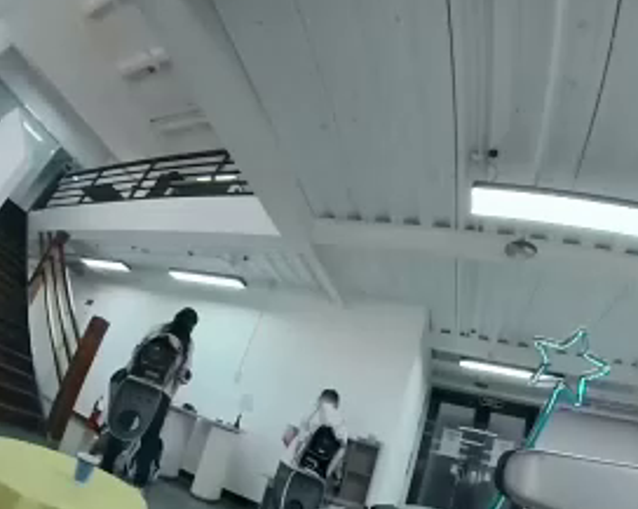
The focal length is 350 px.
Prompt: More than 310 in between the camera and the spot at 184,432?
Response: No.

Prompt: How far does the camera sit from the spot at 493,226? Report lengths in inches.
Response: 92.9 in.

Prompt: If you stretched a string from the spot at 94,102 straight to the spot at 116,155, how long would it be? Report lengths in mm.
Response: 1208 mm.

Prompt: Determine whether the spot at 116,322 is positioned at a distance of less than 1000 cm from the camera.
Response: Yes.

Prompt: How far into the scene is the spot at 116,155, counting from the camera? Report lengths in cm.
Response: 743.2 cm.

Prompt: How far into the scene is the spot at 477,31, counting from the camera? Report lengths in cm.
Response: 143.0 cm.

